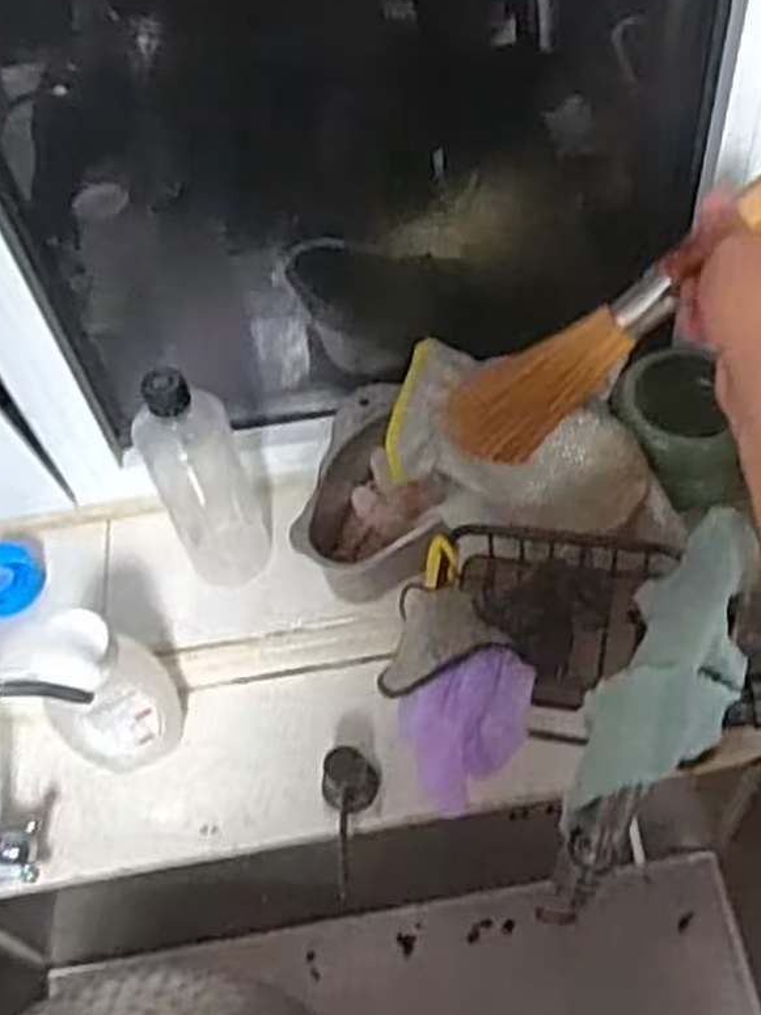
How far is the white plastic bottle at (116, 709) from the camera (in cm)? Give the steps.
Edge pixels: (43, 626), (169, 753)
Physical size ≈ 13.1 cm
Size in pixels = sqrt((169 - 43)^2 + (753 - 626)^2) = 179 px
Focal length ≈ 1020 px
Distance from the camera = focal length * physical size / size in pixels = 1020 * 13.1 / 179 = 74.6 cm
